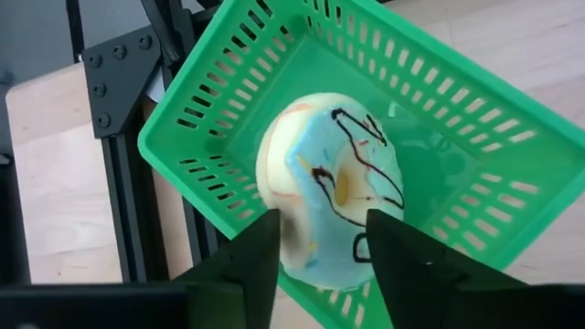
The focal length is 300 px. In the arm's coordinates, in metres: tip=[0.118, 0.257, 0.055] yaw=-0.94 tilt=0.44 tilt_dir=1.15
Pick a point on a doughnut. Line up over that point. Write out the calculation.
Doughnut: pixel (330, 177)
Going straight down, the gripper lands at: (322, 219)
Gap right in the image: about 0.003 m
Gap up in the image: about 0.015 m
Image right, in the arm's axes = (cos(yaw), sin(yaw)) = (cos(-0.94), sin(-0.94)) = (0.590, -0.808)
Image up, in the arm's axes = (-sin(yaw), cos(yaw)) = (0.808, 0.590)
Move = gap right * image right + gap up * image up = 0.003 * (0.590, -0.808) + 0.015 * (0.808, 0.590) = (0.014, 0.006) m
Target = tip + move = (0.118, 0.257) + (0.014, 0.006) = (0.132, 0.263) m
Length of the move = sqrt(0.014^2 + 0.006^2) = 0.015 m
Lined up already (within 0.02 m)? 0.015 < 0.02, so yes
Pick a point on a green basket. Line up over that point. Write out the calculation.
Green basket: pixel (490, 151)
Going straight down, the gripper lands at: (322, 219)
Gap right in the image: about 0.074 m
Gap up in the image: about 0.028 m
Image right, in the arm's axes = (cos(yaw), sin(yaw)) = (cos(-0.94), sin(-0.94)) = (0.590, -0.808)
Image up, in the arm's axes = (-sin(yaw), cos(yaw)) = (0.808, 0.590)
Move = gap right * image right + gap up * image up = 0.074 * (0.590, -0.808) + 0.028 * (0.808, 0.590) = (0.066, -0.043) m
Target = tip + move = (0.118, 0.257) + (0.066, -0.043) = (0.184, 0.214) m
Length of the move = sqrt(0.066^2 + (-0.043)^2) = 0.079 m
Lined up already (within 0.02 m)? 0.079 >= 0.02, so no
